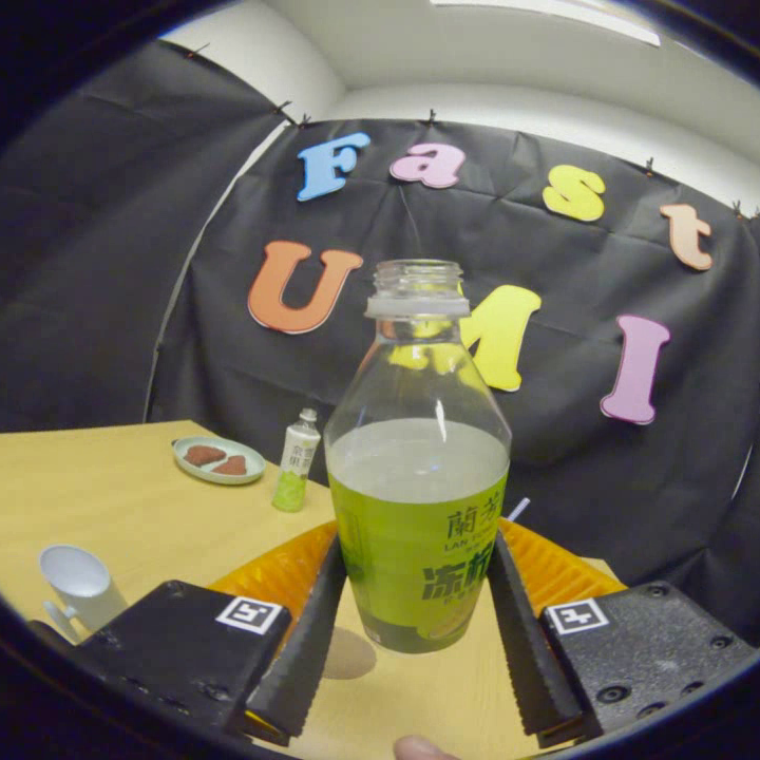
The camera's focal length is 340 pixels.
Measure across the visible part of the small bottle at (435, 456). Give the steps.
True size ~ 5.8 cm
Opposite edges: (326, 456), (509, 456)
Size in pixels = 509 - 326 = 183 px
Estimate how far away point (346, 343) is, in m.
0.796
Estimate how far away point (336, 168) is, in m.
0.827
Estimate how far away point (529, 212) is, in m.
0.733
